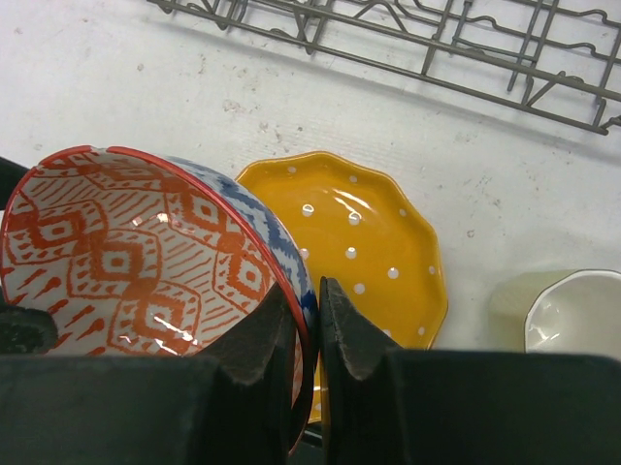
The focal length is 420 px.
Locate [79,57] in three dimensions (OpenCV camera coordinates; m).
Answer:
(-0.224, -0.170, 0.407)

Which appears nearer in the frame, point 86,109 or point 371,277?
point 371,277

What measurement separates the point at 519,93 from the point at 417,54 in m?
0.092

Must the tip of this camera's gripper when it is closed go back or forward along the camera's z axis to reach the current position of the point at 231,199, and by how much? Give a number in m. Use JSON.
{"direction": "back", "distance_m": 0.040}

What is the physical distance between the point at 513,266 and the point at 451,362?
1.150 feet

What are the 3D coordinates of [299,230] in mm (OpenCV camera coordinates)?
(-8, -2, 321)

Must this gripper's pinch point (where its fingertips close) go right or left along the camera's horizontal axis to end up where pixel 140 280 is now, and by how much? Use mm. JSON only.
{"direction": "left", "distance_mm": 69}

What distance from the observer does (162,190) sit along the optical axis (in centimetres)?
15.1

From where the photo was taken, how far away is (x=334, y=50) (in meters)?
0.366

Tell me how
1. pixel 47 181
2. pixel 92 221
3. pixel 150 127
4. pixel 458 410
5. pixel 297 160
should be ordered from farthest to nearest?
pixel 150 127 → pixel 297 160 → pixel 92 221 → pixel 47 181 → pixel 458 410

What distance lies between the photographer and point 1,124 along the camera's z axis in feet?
1.360

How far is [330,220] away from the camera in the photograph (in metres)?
0.318

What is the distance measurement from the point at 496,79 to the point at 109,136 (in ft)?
1.162

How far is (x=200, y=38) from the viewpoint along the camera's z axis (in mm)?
392

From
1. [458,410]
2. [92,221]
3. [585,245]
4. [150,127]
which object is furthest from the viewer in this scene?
[150,127]

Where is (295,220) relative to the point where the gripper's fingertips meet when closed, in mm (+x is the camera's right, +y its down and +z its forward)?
(-10, -27, 172)

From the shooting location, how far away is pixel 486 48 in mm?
352

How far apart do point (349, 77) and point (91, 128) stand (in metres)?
0.248

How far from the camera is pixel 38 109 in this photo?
0.410 meters

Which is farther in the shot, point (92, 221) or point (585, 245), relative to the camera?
point (585, 245)

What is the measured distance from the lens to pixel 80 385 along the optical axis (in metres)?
0.032

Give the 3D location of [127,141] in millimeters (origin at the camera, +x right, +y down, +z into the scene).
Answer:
(-172, -85, 396)

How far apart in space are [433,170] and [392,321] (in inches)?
5.33

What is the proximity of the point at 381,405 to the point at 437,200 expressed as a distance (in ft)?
1.098

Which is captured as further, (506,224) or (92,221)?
(506,224)

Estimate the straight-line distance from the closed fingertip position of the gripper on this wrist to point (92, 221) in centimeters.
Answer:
8.2

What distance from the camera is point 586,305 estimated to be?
25.1 centimetres
